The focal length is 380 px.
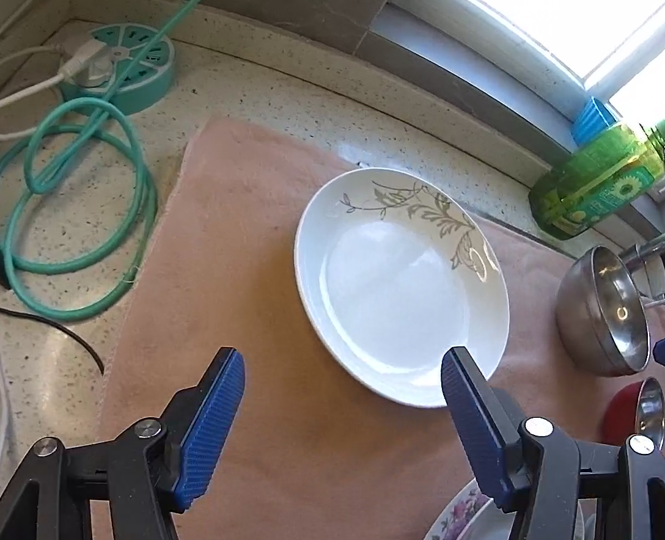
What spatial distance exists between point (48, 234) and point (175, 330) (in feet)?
0.432

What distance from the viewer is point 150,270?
19.9 cm

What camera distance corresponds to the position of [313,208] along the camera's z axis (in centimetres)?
24.0

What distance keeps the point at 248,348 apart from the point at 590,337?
296 millimetres

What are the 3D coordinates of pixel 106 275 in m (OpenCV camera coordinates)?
(-0.155, 0.005, 0.224)

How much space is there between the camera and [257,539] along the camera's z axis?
171 millimetres

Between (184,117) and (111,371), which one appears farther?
(184,117)

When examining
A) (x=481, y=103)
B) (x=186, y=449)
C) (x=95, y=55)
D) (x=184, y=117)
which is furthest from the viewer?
(x=481, y=103)

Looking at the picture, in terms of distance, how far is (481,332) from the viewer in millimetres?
275

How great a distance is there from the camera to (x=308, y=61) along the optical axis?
1.184ft

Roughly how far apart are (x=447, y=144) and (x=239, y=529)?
461 mm

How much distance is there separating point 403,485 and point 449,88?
1.333ft

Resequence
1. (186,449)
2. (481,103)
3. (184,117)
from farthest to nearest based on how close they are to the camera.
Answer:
(481,103), (184,117), (186,449)

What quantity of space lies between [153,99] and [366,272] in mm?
243

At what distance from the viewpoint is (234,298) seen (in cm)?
22.3

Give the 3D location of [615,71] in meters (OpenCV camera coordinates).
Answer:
(0.455, -0.316, 0.409)

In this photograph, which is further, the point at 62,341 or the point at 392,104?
the point at 392,104

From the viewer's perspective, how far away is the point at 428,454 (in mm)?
234

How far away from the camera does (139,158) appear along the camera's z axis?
0.774 feet

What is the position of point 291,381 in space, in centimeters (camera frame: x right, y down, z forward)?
(-2.5, 6.7, 21.8)

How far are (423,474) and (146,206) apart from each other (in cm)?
27.8

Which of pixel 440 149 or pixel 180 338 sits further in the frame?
pixel 440 149

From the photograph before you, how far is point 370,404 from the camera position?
9.12 inches
